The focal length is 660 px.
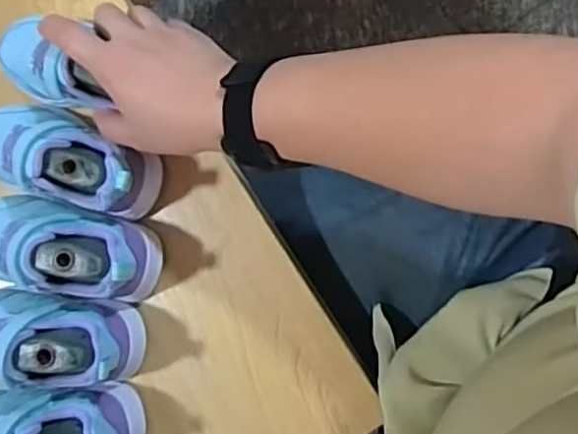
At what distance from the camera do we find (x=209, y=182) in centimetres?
51.4

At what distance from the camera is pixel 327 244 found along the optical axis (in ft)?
1.744

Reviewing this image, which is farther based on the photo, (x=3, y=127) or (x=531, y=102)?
(x=3, y=127)

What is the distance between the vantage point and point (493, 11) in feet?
3.941

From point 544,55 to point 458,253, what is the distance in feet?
0.732

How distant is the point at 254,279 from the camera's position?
0.501 m

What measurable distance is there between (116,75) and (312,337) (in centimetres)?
23.2

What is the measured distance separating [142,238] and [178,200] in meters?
0.047

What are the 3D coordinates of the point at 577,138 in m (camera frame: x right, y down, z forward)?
(0.123, -0.034, 0.280)

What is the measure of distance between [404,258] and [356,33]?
84.4cm

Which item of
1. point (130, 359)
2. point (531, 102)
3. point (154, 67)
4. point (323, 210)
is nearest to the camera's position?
point (531, 102)

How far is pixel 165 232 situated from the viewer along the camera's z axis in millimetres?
512

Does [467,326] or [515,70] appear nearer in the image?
[515,70]

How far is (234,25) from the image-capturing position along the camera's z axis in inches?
50.80

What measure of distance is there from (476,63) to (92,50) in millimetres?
252

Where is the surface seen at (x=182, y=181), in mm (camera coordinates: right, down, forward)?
(-83, -29, 514)

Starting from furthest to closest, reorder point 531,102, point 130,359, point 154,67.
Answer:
point 130,359 > point 154,67 > point 531,102

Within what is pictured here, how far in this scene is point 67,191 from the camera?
474 millimetres

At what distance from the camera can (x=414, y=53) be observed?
320mm

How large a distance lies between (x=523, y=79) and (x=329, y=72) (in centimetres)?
10.2

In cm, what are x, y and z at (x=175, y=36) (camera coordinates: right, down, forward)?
(-7.6, -12.2, 43.4)

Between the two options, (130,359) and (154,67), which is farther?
(130,359)

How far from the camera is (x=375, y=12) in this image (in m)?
1.242
